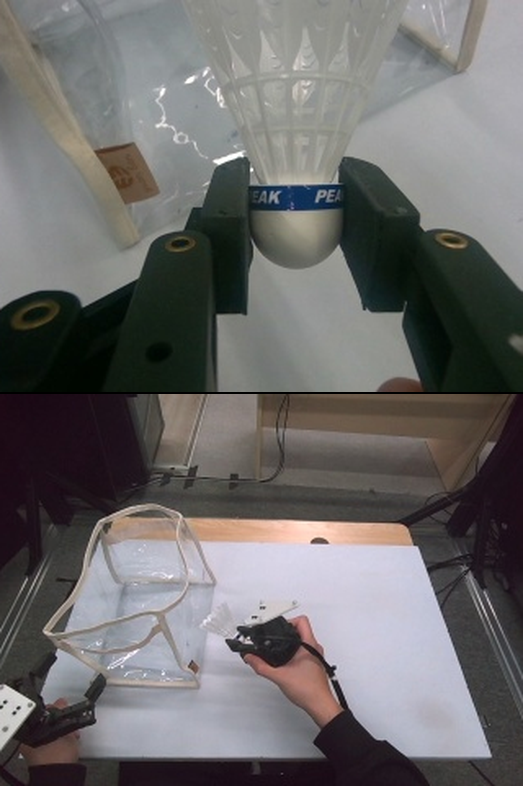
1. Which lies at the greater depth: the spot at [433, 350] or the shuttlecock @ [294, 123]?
shuttlecock @ [294, 123]
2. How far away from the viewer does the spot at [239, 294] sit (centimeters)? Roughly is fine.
8
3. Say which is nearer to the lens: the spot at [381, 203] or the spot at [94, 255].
spot at [381, 203]
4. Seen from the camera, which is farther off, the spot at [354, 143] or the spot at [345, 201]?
spot at [354, 143]
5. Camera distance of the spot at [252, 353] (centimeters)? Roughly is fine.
16
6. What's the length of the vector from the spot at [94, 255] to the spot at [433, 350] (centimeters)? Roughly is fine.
17
